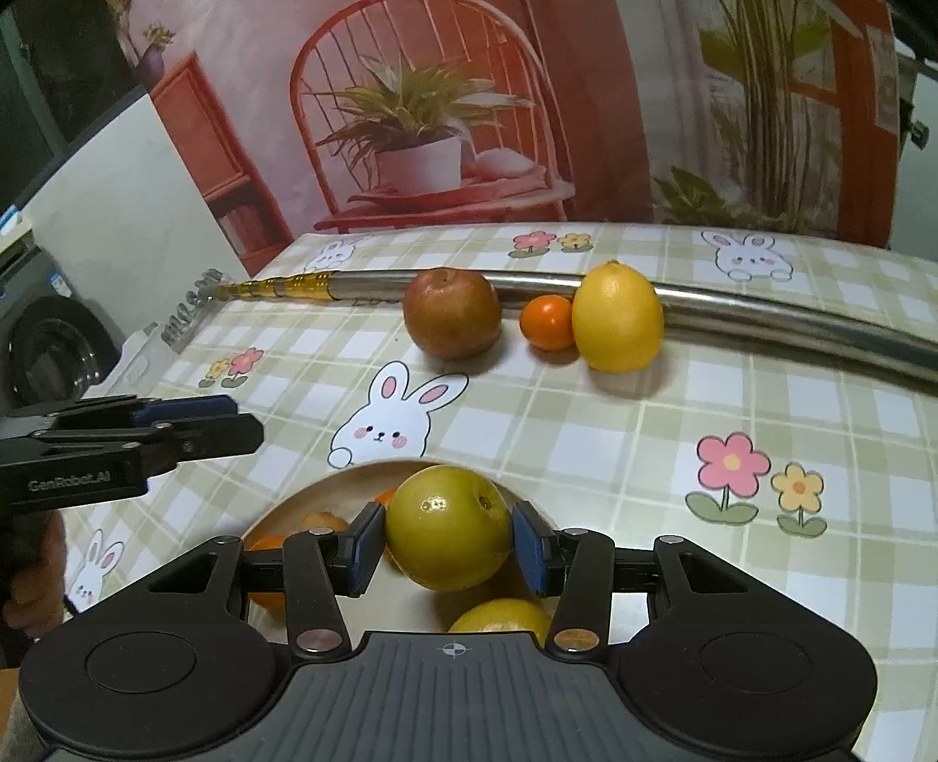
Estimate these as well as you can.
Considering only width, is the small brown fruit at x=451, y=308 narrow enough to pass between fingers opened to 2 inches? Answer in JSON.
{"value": false}
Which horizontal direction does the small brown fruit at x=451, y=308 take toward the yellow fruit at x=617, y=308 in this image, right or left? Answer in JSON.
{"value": "right"}
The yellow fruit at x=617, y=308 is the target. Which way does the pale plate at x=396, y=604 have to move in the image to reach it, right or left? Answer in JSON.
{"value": "right"}
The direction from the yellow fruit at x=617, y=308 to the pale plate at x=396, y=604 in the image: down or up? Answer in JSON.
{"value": "down"}
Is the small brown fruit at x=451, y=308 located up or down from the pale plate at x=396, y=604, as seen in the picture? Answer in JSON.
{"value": "up"}
